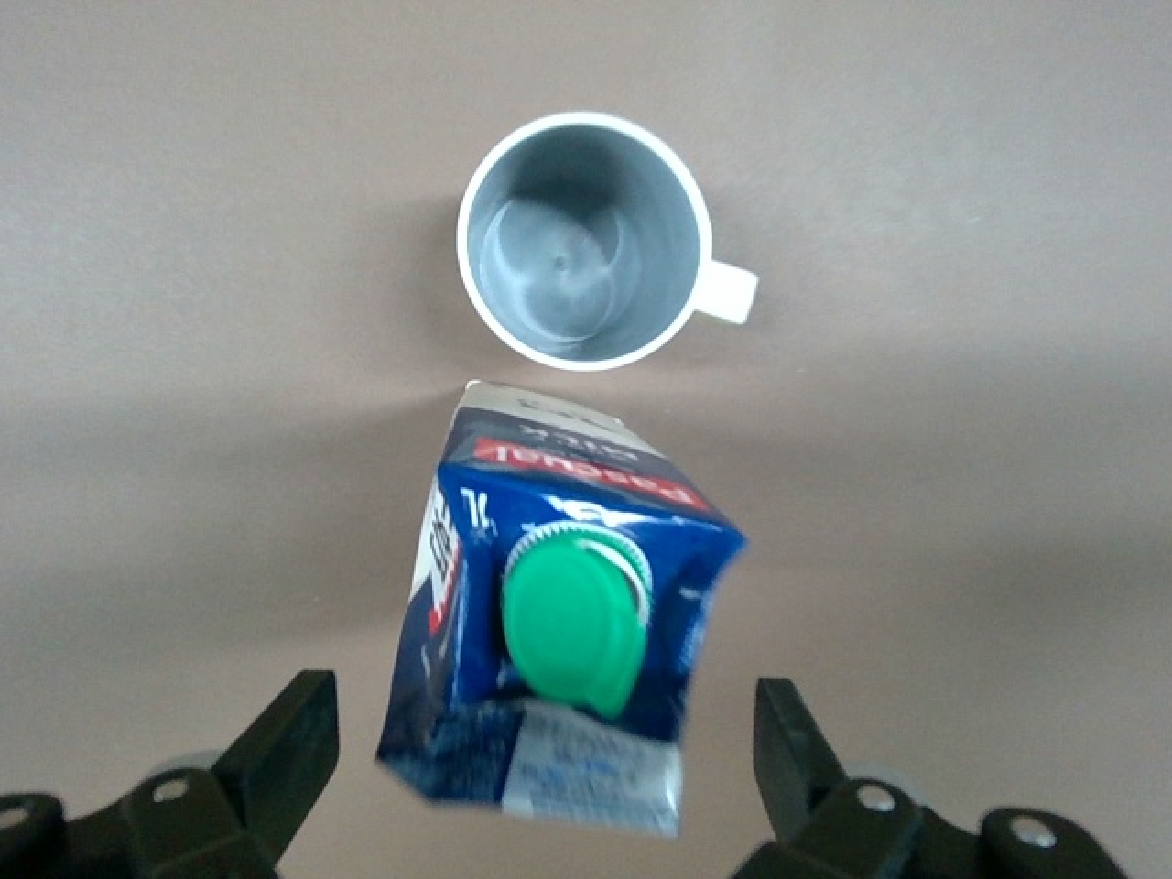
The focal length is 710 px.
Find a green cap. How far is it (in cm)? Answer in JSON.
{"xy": [575, 596], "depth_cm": 13.6}
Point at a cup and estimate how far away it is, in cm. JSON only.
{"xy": [583, 229], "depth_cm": 31.5}
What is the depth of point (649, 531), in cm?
14.1
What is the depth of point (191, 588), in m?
0.326
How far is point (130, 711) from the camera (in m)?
0.333
